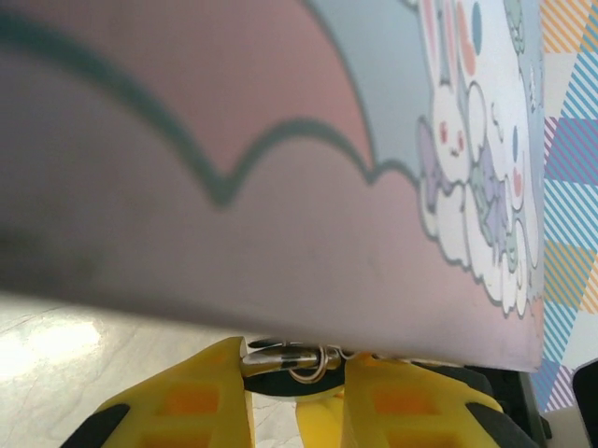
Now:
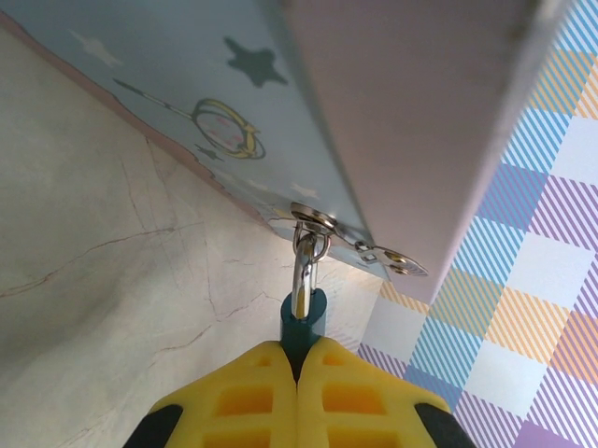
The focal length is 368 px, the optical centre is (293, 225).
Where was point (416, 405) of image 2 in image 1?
on the gripper
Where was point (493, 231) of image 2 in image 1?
[577, 194]
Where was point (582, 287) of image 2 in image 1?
out of view
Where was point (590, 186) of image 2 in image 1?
out of view
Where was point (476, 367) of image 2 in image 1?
[572, 340]
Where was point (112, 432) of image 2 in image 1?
hidden
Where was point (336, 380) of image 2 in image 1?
on the gripper
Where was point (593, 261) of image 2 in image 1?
out of view
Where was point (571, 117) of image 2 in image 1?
out of view
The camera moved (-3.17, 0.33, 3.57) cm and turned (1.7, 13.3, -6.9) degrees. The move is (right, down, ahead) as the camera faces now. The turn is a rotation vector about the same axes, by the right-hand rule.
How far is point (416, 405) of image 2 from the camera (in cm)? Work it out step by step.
Same point in image 1: it moves with the camera, so can't triangulate
Estimated depth ≈ 6.2 cm
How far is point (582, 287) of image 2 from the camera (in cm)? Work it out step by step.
Same point in image 1: out of view, so can't triangulate
Estimated depth ≈ 51.5 cm
